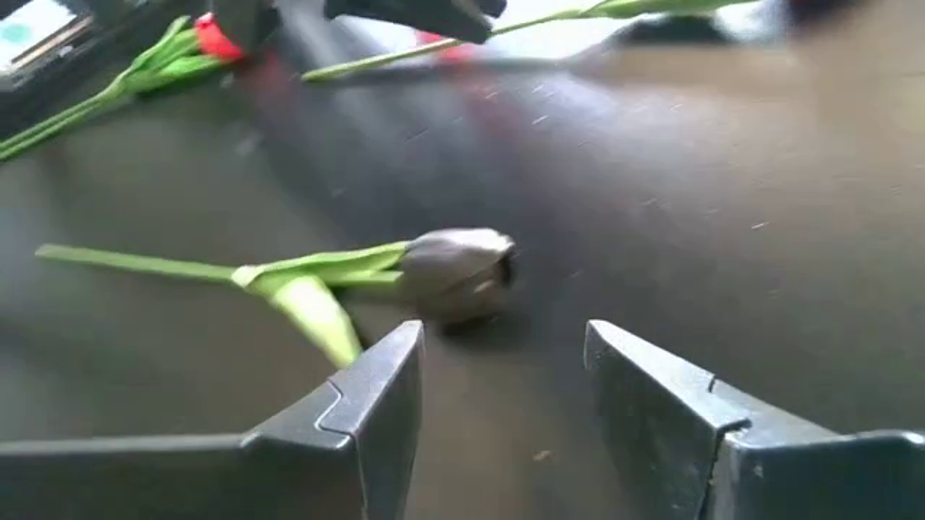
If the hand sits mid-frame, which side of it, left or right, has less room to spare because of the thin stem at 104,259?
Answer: Left
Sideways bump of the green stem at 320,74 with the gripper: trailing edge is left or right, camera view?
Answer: Right
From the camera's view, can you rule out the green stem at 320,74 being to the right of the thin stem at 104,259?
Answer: No
